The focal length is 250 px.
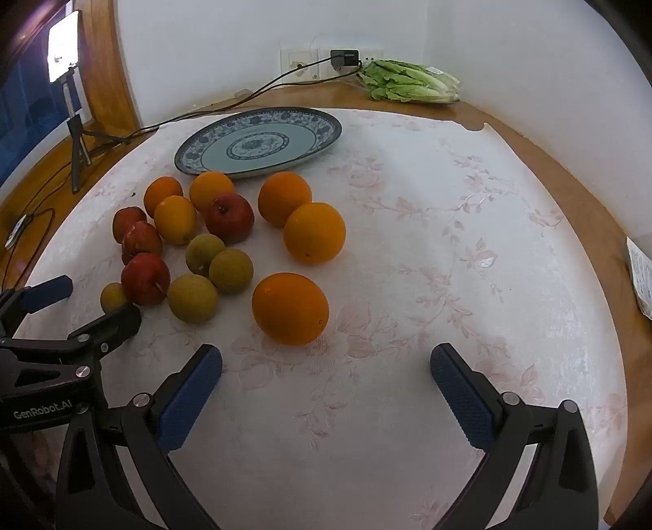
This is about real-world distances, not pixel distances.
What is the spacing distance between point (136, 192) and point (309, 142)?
0.643 ft

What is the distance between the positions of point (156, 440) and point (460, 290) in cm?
15.9

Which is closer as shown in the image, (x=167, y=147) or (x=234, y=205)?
(x=234, y=205)

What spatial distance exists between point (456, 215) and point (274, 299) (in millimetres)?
152

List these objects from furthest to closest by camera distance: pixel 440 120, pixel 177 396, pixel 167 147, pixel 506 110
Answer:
pixel 506 110 → pixel 440 120 → pixel 167 147 → pixel 177 396

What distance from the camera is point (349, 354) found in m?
0.115

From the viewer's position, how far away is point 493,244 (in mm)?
154

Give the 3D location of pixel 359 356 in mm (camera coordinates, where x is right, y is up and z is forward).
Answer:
(16, -39, 114)

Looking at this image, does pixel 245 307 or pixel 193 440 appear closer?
pixel 193 440

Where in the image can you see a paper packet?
(641, 277)

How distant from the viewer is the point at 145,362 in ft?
0.351

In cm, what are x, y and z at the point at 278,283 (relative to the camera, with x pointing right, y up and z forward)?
(-2.0, -0.4, 10.6)

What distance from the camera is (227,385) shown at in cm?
10.5

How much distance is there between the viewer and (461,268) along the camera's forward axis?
0.473 feet

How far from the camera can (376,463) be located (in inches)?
3.32

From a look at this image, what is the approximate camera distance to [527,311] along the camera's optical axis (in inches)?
4.78

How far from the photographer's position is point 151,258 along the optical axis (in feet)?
0.386

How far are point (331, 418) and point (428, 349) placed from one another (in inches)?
2.29
